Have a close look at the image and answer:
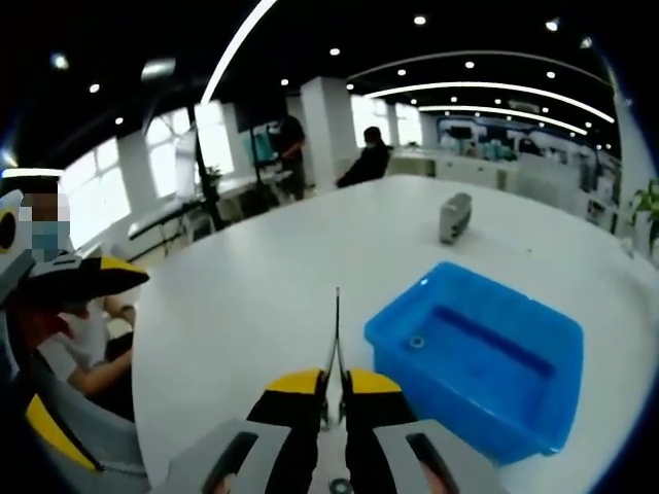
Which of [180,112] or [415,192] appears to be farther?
[180,112]

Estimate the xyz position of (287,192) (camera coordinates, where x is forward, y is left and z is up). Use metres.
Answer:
(2.212, 0.477, 0.741)

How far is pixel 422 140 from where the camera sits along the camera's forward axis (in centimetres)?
487.1

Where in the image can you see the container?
[474,360]

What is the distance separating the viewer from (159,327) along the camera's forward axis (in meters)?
0.238

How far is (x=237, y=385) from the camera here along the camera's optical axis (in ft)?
0.541

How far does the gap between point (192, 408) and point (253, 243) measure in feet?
1.194

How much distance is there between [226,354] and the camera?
0.198 meters

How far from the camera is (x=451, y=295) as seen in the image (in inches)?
7.82

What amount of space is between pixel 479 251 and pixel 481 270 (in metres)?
0.058

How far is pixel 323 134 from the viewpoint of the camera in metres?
3.183

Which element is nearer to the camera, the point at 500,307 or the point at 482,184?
the point at 500,307

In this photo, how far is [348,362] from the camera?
7.12 inches

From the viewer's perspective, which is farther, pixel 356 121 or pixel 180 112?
pixel 356 121

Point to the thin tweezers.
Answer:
[338,327]

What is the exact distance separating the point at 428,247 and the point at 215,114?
406.6 centimetres

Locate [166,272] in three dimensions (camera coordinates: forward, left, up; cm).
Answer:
(39.8, 38.4, -2.3)

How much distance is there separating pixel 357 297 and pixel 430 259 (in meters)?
0.136

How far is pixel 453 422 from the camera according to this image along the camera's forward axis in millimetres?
104
